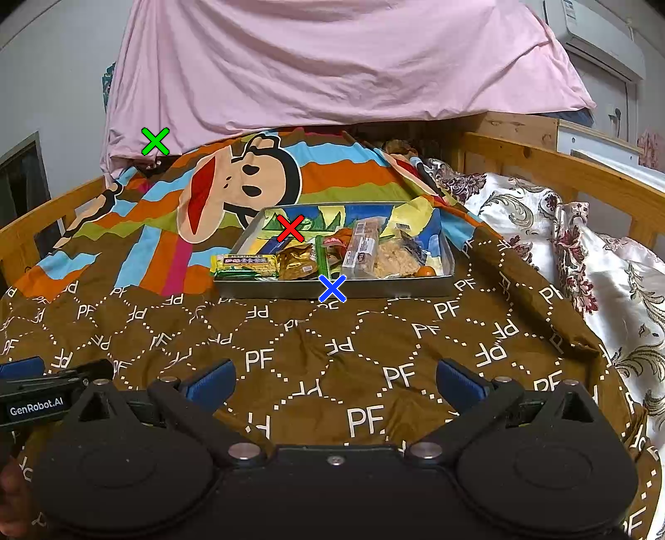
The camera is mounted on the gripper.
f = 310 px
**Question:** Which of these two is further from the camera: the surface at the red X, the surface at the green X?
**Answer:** The surface at the green X.

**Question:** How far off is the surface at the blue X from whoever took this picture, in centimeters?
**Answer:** 41.9 cm.

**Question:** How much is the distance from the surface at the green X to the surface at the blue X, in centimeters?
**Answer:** 82.8 cm.

